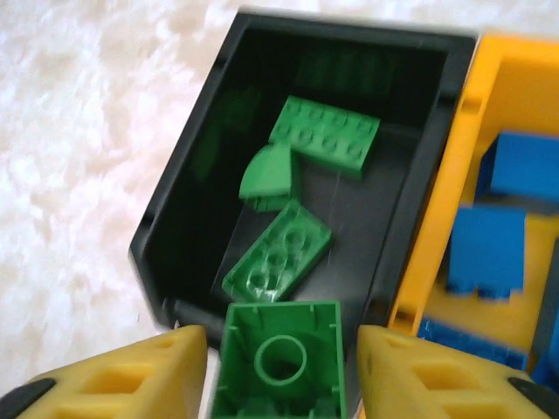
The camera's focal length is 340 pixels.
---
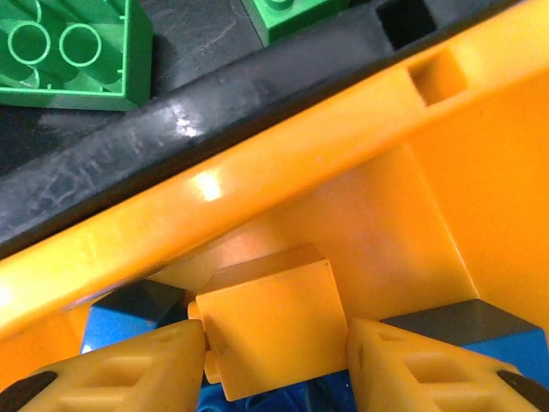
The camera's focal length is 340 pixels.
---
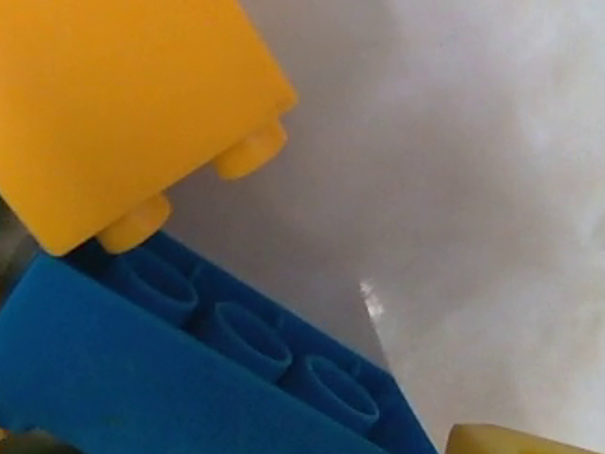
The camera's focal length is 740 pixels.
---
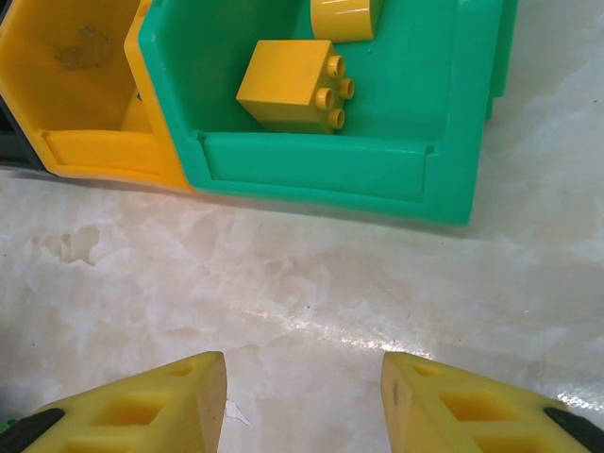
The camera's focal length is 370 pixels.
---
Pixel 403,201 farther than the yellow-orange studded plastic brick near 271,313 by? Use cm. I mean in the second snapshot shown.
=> Around 2.9 centimeters.
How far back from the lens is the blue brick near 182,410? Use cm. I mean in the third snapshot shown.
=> Around 8.9 centimeters.
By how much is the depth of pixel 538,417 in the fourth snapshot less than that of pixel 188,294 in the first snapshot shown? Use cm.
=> 14.4 centimeters.
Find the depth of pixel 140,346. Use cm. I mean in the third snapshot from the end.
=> Around 7.4 centimeters.
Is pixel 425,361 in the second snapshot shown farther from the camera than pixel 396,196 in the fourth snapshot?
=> No.
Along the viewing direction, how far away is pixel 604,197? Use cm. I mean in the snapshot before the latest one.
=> Around 12.2 centimeters.
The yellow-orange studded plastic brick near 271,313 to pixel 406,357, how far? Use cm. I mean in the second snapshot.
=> Around 3.7 centimeters.
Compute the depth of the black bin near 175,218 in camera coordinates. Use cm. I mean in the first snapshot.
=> Around 17.4 centimeters.
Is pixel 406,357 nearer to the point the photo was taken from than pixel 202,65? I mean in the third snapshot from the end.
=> Yes.
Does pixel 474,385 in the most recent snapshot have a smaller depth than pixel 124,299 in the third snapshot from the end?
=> Yes.
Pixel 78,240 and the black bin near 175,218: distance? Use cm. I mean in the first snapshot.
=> Around 14.7 centimeters.
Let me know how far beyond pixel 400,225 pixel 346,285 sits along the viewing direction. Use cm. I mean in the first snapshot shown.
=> Around 7.2 centimeters.
